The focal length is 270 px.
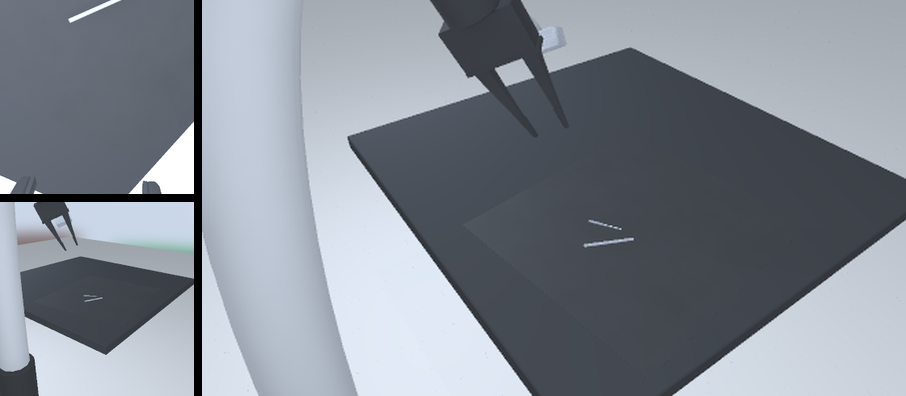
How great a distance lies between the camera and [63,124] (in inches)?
12.89

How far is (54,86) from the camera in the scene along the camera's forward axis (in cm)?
30.5

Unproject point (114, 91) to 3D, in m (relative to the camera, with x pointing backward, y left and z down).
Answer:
(-0.332, -0.022, -0.007)

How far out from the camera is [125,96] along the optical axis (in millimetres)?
340

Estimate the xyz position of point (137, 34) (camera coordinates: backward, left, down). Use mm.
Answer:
(-313, -48, -73)

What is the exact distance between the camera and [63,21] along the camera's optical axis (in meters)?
0.281

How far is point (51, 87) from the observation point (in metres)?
0.305

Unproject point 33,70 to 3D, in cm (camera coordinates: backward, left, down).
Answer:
(-29.1, 6.7, -2.8)

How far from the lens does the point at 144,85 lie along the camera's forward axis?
0.344 m

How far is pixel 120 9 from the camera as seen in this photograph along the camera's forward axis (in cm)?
29.5

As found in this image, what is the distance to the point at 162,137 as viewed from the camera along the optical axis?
1.275 ft

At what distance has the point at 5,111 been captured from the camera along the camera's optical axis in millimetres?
299
